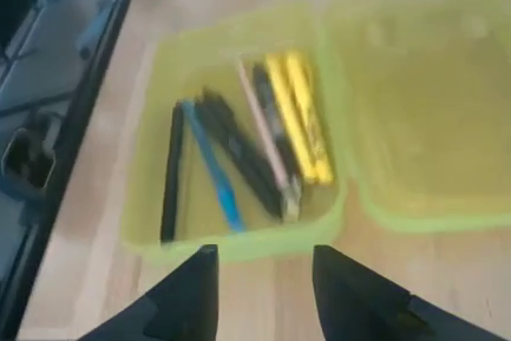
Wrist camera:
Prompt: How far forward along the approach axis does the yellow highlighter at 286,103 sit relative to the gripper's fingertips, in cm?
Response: About 20.0 cm along the axis.

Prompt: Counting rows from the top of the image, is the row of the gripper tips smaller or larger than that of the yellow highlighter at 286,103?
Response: The row number is larger for the gripper tips.

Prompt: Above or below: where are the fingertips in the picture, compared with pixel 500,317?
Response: The fingertips appear above pixel 500,317 in the picture.

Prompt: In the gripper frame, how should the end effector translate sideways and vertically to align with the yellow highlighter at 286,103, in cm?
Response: Go 2.6 cm right and 2.3 cm up.

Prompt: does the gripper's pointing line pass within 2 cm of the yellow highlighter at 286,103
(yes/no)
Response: No.

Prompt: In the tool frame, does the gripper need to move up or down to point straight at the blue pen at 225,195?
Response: It's down.

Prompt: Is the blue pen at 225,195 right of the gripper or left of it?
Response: That's left.

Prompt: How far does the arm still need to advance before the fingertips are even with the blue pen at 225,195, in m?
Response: 0.147 m ahead.

